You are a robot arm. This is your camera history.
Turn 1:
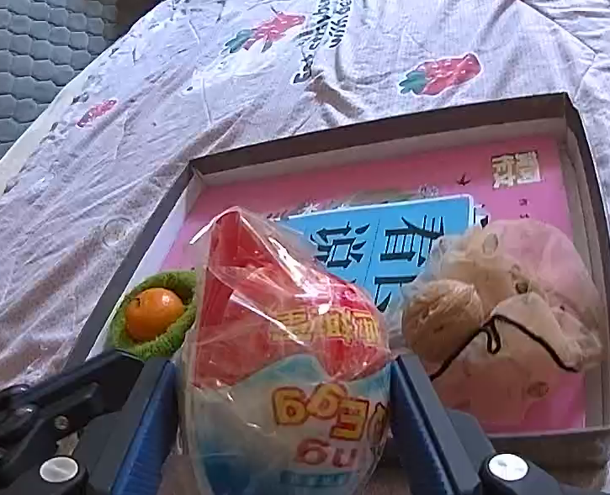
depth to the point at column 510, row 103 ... 12 inches.
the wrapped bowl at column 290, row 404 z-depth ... 4 inches.
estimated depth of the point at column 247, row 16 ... 27 inches.
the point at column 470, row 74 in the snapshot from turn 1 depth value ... 16 inches.
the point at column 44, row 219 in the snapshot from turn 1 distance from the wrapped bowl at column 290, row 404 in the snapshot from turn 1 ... 20 inches.
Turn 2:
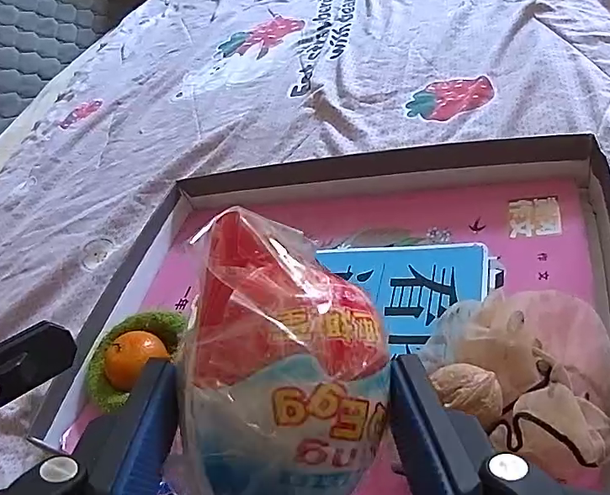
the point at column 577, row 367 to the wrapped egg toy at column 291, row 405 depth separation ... 3 inches.
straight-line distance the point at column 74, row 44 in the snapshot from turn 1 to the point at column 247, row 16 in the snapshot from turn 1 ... 21 inches.
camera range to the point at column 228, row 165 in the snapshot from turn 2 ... 17 inches.
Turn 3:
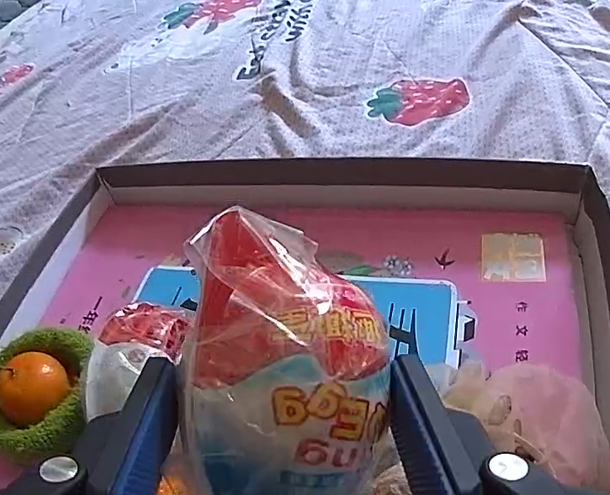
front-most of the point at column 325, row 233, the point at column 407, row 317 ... The point at column 407, row 317.
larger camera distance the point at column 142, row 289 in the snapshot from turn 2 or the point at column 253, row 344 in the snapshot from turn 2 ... The point at column 142, row 289 in the snapshot from turn 2.
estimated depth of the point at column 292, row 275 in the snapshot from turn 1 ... 4 inches.
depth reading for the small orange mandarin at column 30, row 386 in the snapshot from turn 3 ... 8 inches.
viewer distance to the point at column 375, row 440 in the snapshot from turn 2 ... 4 inches.
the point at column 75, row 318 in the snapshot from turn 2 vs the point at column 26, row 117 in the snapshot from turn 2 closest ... The point at column 75, row 318 in the snapshot from turn 2.
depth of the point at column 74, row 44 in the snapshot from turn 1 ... 39 inches.
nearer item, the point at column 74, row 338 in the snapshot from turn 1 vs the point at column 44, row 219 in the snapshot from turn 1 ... The point at column 74, row 338 in the snapshot from turn 1.
